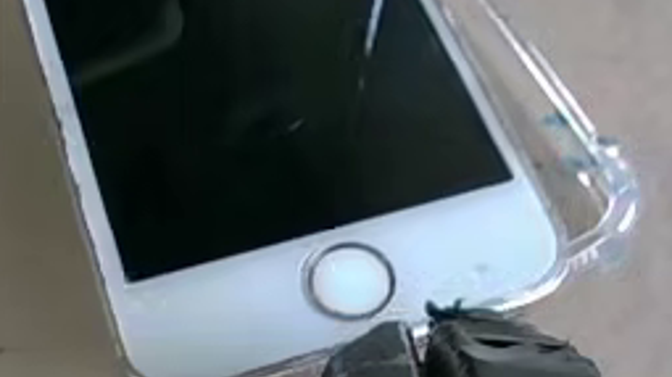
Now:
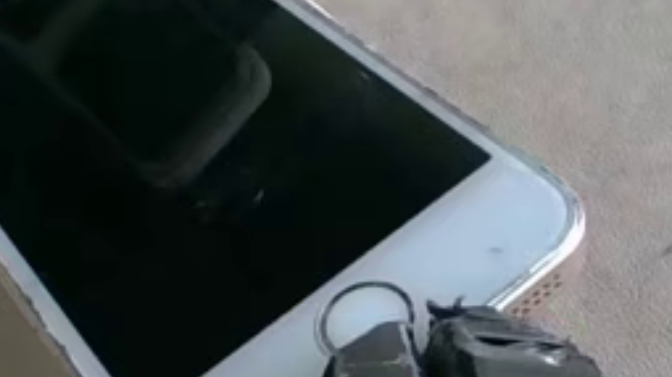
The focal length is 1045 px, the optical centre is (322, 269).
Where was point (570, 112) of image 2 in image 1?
[659, 122]
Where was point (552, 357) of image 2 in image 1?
on the gripper
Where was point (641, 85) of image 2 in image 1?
out of view
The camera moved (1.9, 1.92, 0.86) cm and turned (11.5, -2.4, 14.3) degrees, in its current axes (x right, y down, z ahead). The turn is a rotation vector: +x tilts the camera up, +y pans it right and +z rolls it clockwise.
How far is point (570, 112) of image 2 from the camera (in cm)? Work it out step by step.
Match in image 1: (659, 122)
Lens distortion: small
Without the rotation = (659, 122) rotated by (-11.5, 2.4, -14.3) degrees = (681, 246)
Shift in y = 246 − 112 = 134 px
Pixels from centre = 246 − 269 = -23 px
Depth = (focal length × move down − pixels from centre × move ahead) ÷ shift = (1045 × 1.92 − (-23) × 0.86) ÷ 134 = (2006.4 − (-19.78)) ÷ 134 = 2026.18 ÷ 134 = 15.1 cm
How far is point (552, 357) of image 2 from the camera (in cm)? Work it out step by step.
Match in image 1: it moves with the camera, so can't triangulate
Estimated depth ≈ 7.9 cm
